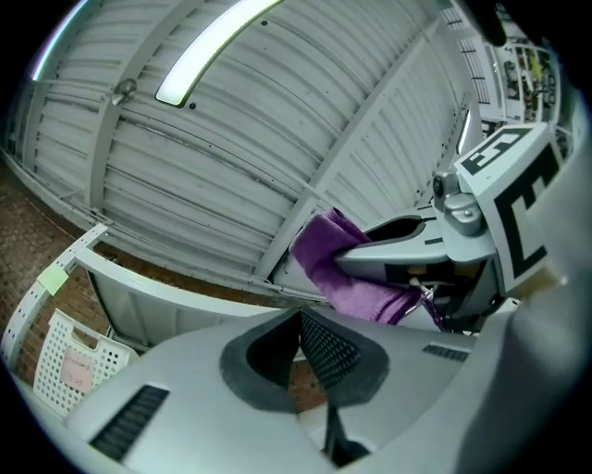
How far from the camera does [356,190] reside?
1.496 metres

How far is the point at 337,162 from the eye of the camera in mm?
1060

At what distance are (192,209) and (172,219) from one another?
248 millimetres

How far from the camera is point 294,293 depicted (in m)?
1.452

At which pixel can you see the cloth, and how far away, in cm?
[359, 297], 12.1 cm

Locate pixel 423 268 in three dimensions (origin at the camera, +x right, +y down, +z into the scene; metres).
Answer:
(0.087, 0.020, 0.076)

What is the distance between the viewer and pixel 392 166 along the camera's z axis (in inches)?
57.46

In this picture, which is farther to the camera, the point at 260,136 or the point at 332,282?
the point at 260,136

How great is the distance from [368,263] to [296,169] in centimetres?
128.5

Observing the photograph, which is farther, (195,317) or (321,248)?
(195,317)

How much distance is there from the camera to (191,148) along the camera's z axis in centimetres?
85.6

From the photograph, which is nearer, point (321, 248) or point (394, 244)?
point (394, 244)

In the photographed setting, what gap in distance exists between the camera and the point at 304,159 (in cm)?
118.0

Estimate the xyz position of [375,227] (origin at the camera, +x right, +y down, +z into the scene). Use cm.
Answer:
(8.8, -1.3, 14.4)

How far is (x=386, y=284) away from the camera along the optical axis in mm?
105

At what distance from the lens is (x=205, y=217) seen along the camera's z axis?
1.174 meters

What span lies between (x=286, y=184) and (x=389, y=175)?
4.476ft

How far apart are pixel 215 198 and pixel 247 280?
31.56 inches
